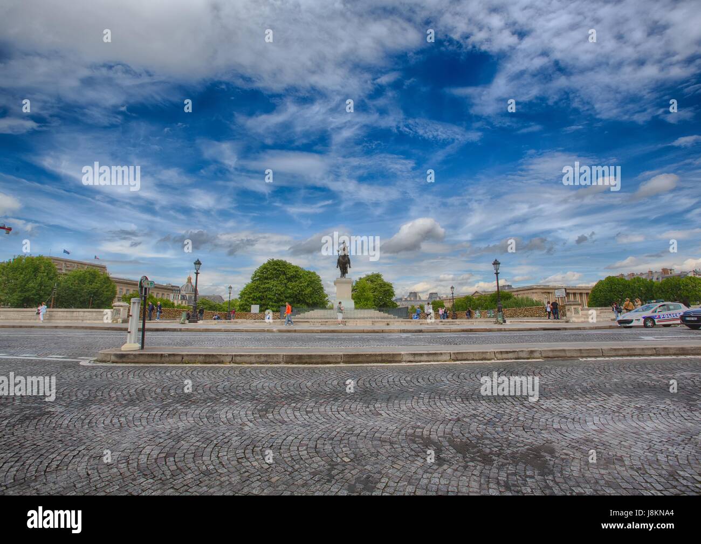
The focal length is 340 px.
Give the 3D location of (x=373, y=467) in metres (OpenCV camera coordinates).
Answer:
(0.22, 1.81, 3.17)

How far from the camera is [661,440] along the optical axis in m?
3.72

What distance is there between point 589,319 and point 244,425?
33001 mm

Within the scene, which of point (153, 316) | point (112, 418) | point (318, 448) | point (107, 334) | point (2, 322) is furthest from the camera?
point (153, 316)

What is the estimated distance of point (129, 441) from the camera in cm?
376

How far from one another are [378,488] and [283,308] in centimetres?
4680

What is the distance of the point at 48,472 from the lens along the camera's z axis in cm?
305

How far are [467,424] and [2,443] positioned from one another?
5.26 metres

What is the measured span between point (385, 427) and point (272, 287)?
54.8 metres

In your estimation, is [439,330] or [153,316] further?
[153,316]

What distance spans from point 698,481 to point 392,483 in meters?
2.56

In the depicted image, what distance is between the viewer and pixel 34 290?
216 feet

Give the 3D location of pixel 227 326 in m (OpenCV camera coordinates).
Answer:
(-8.81, 3.95, 24.62)

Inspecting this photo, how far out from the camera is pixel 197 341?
1477 centimetres

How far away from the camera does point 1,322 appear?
28141 mm

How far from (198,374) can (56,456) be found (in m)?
4.10

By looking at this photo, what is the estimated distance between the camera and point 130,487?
2.81 meters

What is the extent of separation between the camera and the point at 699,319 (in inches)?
663

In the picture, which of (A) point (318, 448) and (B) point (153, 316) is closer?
(A) point (318, 448)

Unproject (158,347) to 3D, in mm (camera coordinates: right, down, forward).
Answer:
(-5883, 2310, 10492)

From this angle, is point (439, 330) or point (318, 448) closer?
point (318, 448)

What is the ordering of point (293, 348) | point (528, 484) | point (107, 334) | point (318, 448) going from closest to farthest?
1. point (528, 484)
2. point (318, 448)
3. point (293, 348)
4. point (107, 334)
